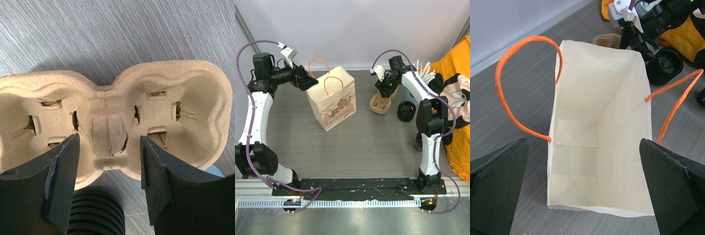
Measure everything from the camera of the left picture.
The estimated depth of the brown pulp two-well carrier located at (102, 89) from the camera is 164 mm.
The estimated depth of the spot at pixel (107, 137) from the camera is 161 mm.
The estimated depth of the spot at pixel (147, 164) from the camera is 116 mm.
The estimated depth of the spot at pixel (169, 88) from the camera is 193 mm.
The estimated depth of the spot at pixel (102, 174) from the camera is 258 mm.
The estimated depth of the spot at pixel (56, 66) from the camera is 206 mm.
